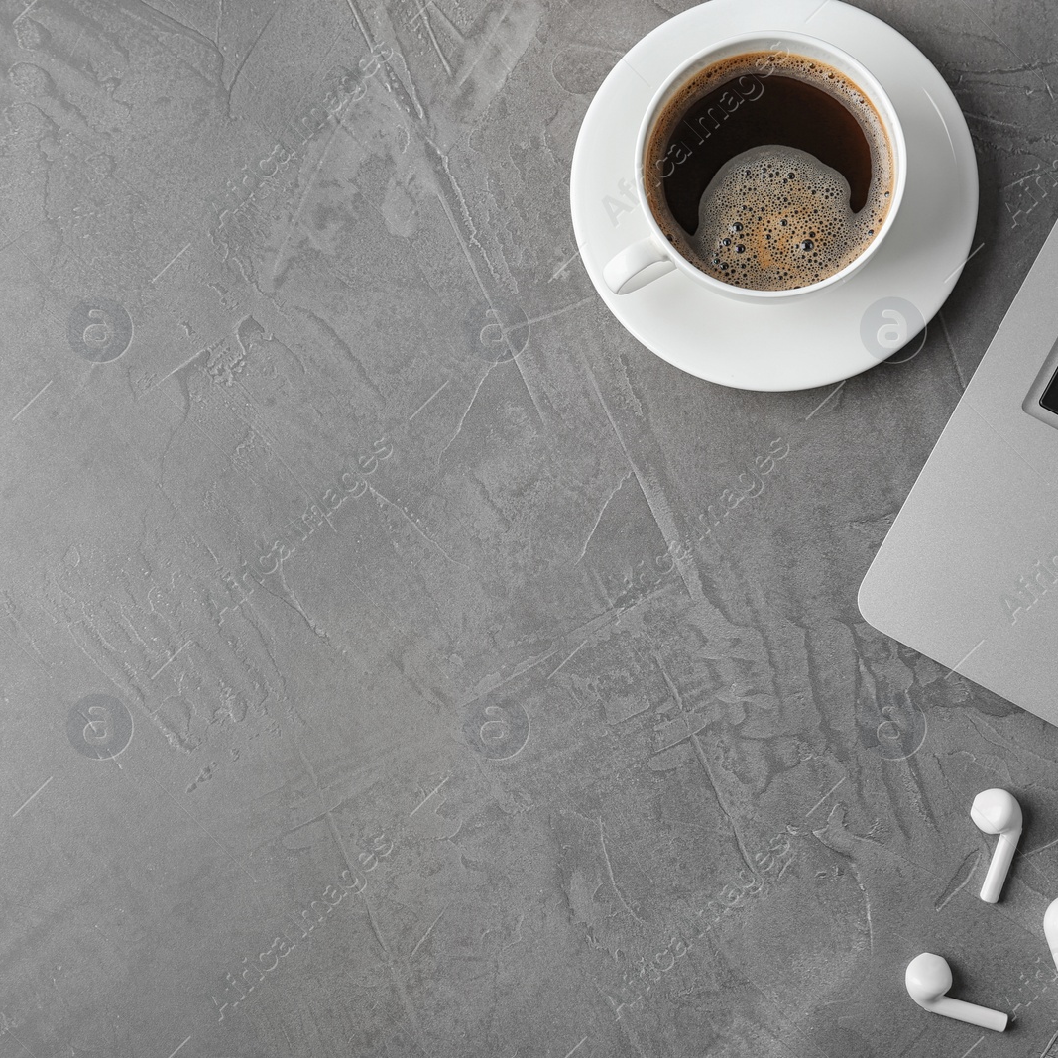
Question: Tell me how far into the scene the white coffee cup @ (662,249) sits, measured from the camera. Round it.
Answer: 0.39 metres, roughly.

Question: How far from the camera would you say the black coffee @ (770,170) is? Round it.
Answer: Roughly 0.42 metres.

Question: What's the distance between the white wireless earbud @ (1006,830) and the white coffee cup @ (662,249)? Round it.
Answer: Roughly 0.24 metres.

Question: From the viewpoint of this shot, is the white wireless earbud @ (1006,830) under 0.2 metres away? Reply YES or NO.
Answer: NO

